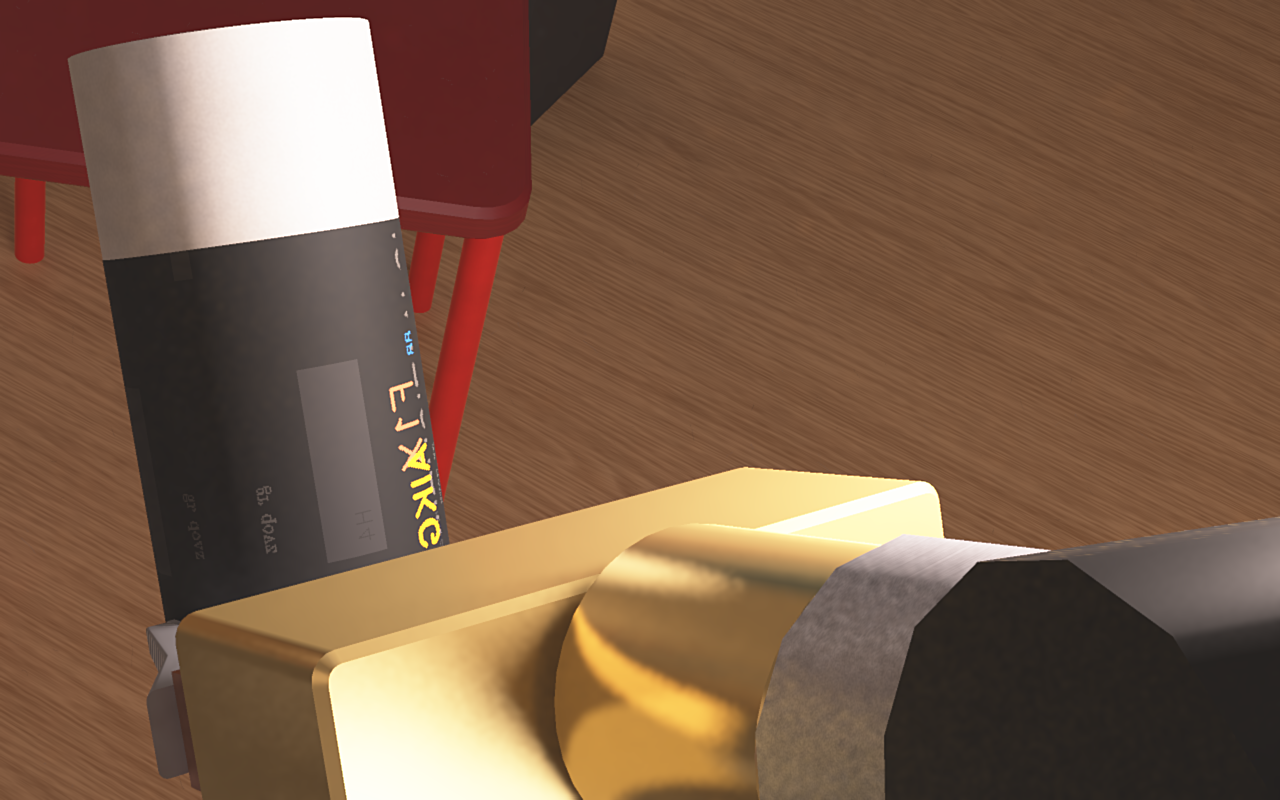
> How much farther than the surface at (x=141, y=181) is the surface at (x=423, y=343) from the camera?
Approximately 1600 millimetres
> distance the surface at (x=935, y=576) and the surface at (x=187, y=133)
Approximately 192 millimetres
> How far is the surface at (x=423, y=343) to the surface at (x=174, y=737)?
Approximately 1664 millimetres
